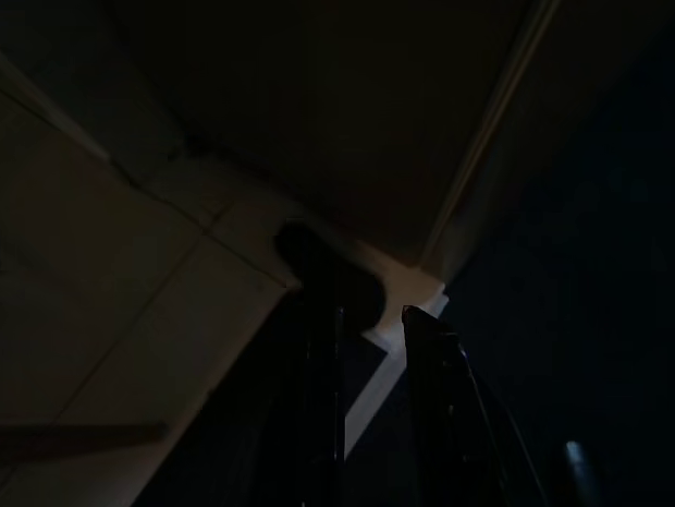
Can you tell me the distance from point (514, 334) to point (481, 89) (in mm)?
376

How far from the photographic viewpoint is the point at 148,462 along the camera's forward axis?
1.592ft

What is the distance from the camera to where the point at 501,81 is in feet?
0.73

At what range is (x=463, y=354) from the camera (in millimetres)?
85

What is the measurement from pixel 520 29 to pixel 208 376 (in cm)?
48.2

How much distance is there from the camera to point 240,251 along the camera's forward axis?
0.60 meters

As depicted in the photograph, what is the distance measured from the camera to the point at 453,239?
42.2 cm

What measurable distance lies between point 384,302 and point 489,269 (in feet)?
0.46

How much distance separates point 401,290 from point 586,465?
0.28m

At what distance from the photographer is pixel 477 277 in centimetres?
55.9

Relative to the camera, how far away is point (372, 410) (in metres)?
0.52

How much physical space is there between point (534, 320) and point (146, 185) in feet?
1.83

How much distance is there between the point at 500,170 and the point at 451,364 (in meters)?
0.24

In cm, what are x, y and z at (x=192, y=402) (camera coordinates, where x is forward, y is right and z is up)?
(51.9, -17.0, -17.4)

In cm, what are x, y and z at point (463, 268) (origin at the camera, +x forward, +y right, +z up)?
(56.3, 16.0, -1.9)

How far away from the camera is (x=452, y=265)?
499 mm

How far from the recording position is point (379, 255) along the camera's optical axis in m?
0.58

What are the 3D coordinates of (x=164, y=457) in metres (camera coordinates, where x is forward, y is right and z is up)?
(0.488, -0.190, -0.224)
